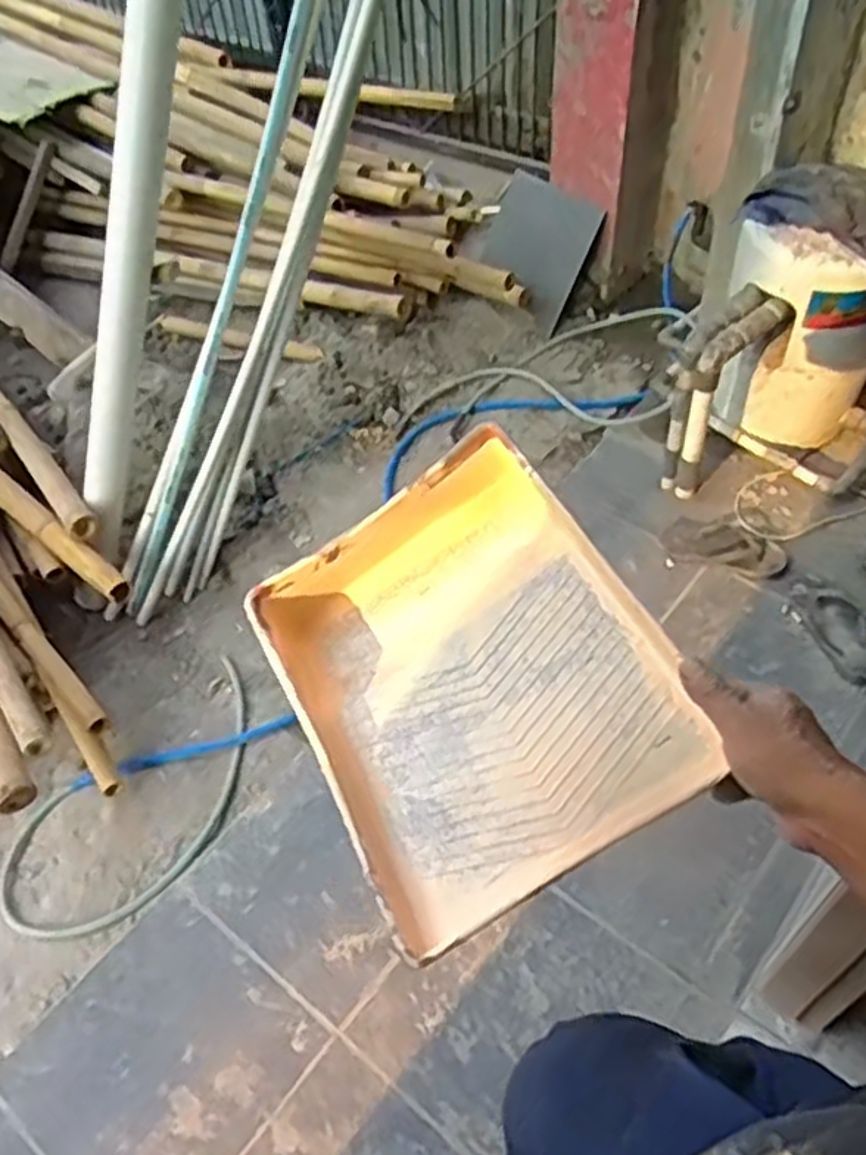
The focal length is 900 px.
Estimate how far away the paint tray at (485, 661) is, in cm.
70.6
